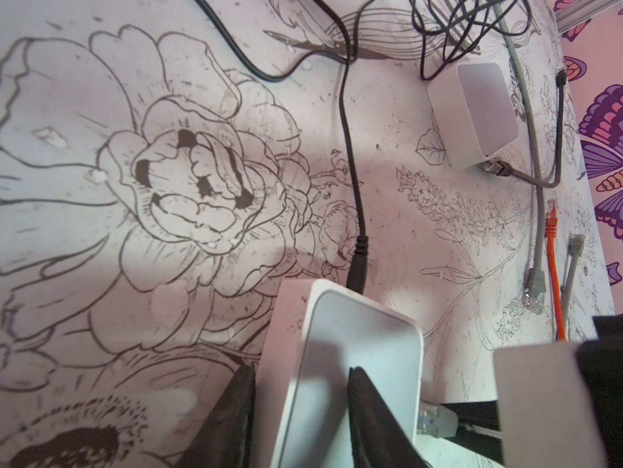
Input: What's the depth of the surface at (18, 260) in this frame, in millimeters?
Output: 67mm.
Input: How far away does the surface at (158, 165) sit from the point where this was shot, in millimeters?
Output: 90mm.
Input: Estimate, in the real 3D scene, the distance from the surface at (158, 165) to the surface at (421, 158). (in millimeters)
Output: 165mm.
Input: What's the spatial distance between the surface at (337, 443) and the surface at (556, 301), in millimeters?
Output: 353mm.
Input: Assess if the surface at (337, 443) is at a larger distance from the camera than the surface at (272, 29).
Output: Nope.
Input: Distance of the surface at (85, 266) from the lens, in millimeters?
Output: 75mm.
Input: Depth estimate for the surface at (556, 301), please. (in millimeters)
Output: 320mm.
